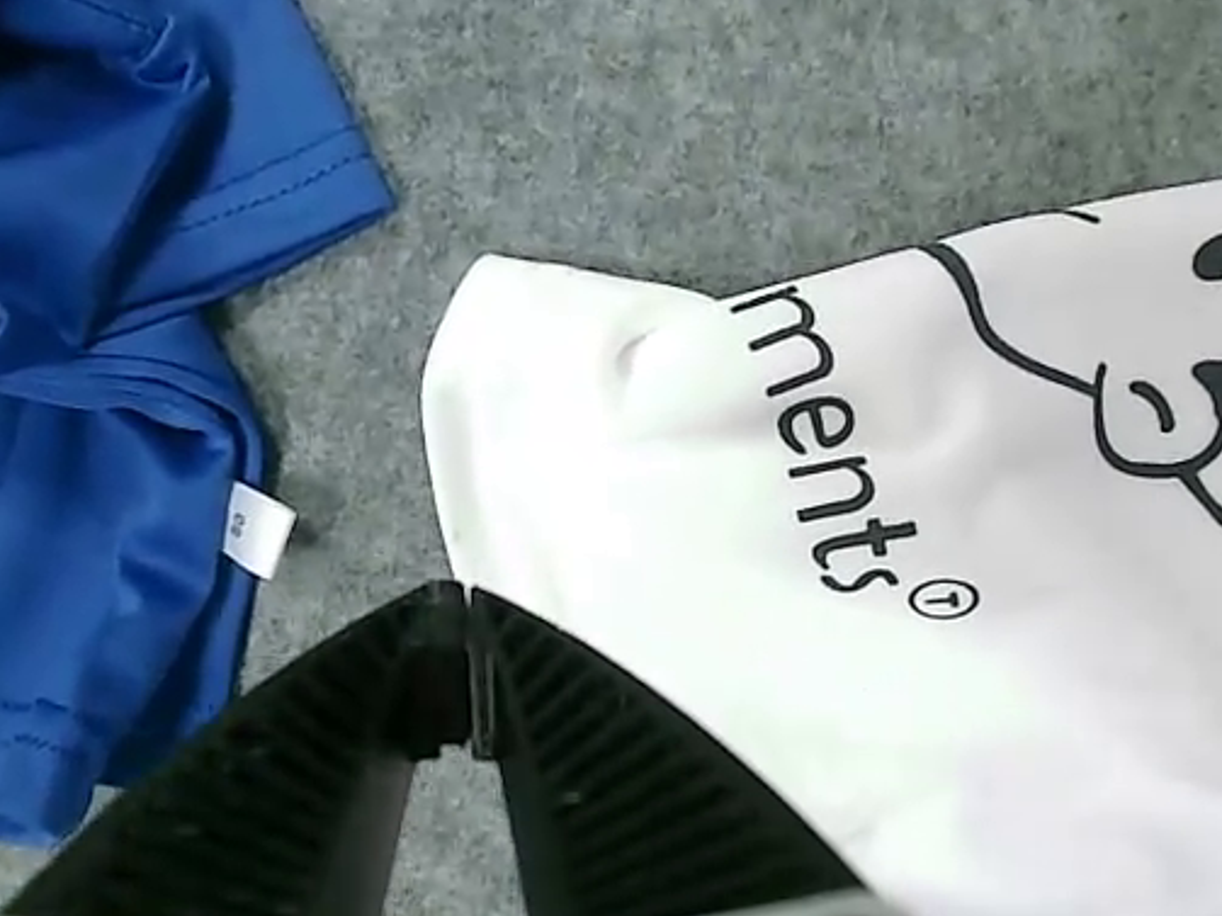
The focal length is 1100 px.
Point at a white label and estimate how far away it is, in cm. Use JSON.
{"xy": [256, 535], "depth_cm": 20.4}
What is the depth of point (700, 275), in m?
0.206
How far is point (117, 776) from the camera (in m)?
0.204
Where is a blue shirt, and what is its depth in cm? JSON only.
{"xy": [52, 117], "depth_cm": 19.7}
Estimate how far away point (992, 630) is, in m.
0.188
